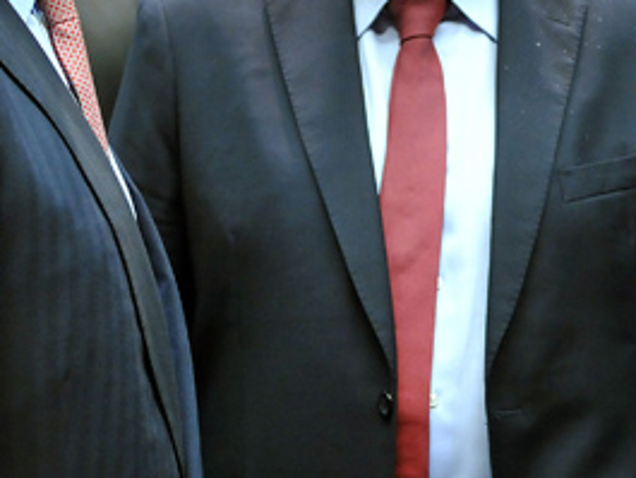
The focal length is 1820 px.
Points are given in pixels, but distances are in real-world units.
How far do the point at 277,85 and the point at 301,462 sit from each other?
0.48 meters

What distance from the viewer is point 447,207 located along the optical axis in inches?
90.3

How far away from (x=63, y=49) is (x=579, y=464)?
0.84 metres

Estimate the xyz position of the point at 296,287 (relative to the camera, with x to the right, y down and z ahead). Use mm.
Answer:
(-26, 59, 2255)

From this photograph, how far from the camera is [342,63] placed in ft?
7.65

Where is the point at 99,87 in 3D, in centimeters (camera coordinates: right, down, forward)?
(-34, -24, 289)

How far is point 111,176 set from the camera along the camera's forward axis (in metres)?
1.79

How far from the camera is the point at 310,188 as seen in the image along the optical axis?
7.47 feet

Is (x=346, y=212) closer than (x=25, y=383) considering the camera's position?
No

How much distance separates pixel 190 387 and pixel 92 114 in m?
0.31

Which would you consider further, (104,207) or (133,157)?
(133,157)

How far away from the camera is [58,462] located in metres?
1.67

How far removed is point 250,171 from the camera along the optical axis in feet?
7.55

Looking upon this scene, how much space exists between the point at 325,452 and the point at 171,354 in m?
0.45

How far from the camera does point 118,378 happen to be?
5.58ft

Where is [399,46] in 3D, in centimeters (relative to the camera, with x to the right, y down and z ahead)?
(11, -25, 237)

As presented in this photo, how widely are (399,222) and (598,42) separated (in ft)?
1.21

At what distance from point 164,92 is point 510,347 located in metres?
0.56

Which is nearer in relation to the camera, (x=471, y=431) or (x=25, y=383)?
(x=25, y=383)

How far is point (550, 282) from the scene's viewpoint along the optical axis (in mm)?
2254

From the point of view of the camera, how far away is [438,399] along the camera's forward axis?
2261 mm
